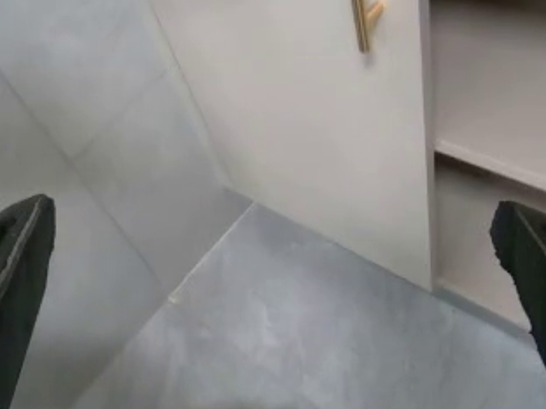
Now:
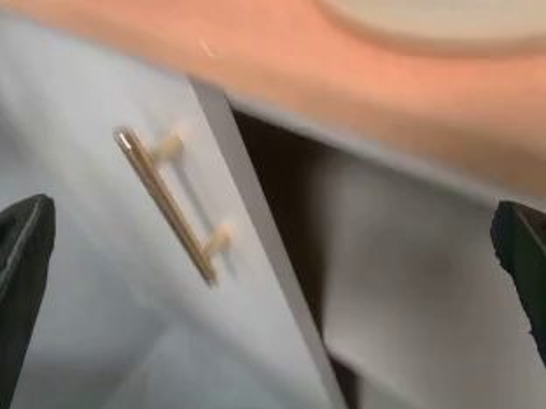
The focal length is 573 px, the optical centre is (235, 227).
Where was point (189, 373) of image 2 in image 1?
[252, 265]
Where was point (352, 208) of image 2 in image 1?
[437, 59]
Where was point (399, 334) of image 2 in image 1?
[493, 143]
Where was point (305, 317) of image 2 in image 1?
[423, 116]
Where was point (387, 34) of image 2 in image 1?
out of view
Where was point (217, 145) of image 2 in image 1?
out of view
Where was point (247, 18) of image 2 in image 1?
out of view
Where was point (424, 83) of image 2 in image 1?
out of view
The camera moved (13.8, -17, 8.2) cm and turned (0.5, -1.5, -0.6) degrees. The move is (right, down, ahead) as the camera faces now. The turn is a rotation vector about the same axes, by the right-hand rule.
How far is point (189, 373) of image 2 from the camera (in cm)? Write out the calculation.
In image 1: (252, 265)
Lens distortion: small
Corrected for the turn = (252, 265) rotated by (-0.5, 1.5, 0.6) degrees = (267, 270)
Shift in y = 270 - 373 = -103 px
Pixels from centre = 270 - 227 = 43 px
Depth = (focal length · move down - pixels from centre · move ahead) / shift = (573 · (-17) - 43 · 8.2) / (-103) = (-9741 - 352.6) / (-103) = -10093.6 / (-103) = 98.0 cm
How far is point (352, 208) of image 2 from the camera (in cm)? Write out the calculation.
In image 1: (437, 59)
Lens distortion: small
Corrected for the turn = (437, 59) rotated by (-0.5, 1.5, 0.6) degrees = (455, 65)
Shift in y = 65 - 208 = -143 px
Pixels from centre = 65 - 227 = -162 px
Depth = (focal length · move down - pixels from centre · move ahead) / shift = (573 · (-17) - (-162) · 8.2) / (-143) = (-9741 - (-1328.4)) / (-143) = -8412.6 / (-143) = 58.8 cm
